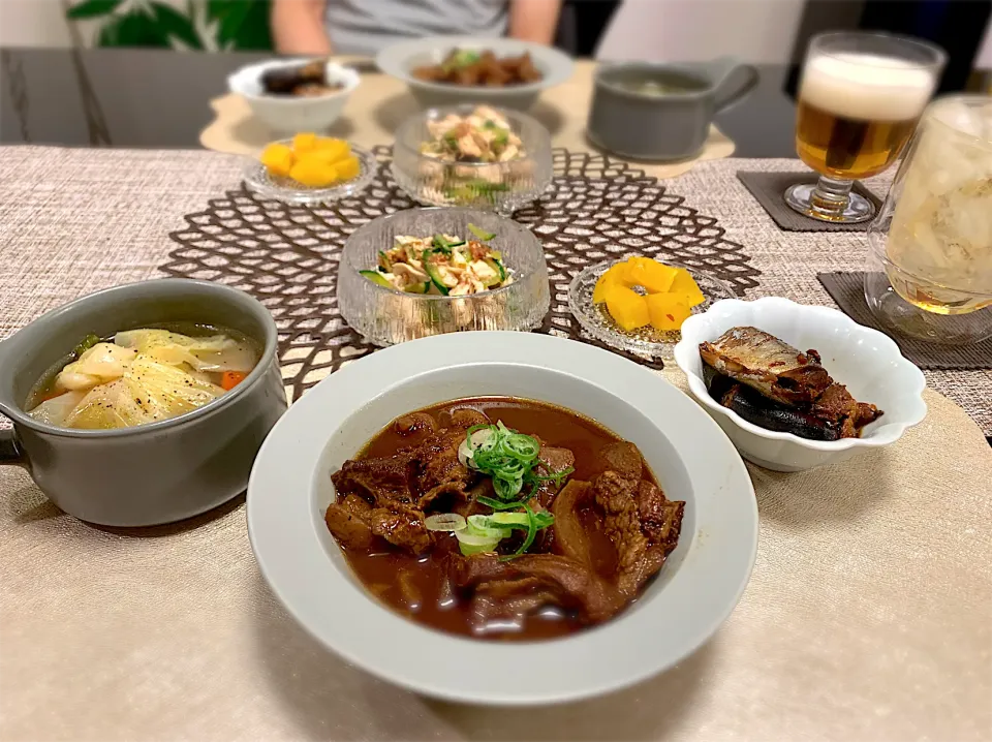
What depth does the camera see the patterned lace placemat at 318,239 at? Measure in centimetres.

It's roughly 61.4 centimetres from the lens.

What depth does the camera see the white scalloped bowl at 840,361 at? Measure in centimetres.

It's roughly 45.5 centimetres from the lens.

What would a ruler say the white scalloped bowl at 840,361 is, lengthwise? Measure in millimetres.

It comes to about 122 millimetres.

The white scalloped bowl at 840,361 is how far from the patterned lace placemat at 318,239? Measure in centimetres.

33.8 centimetres or so.

